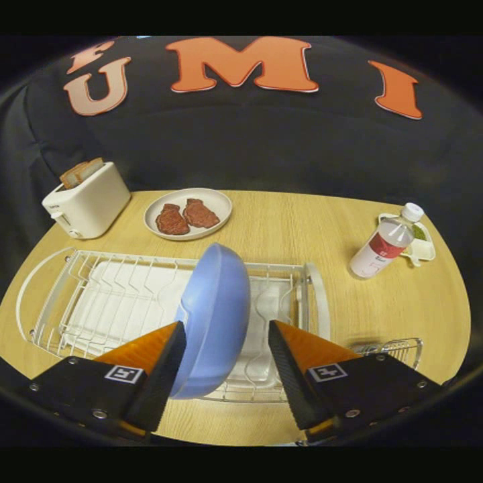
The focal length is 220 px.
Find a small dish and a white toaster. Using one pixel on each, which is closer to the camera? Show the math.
Small dish: pixel (216, 200), depth: about 48.0 cm
White toaster: pixel (84, 206), depth: about 37.4 cm
Depths: 37.4 < 48.0
Closer: white toaster
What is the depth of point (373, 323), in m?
0.281
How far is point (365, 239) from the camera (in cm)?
39.2
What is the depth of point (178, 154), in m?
0.493
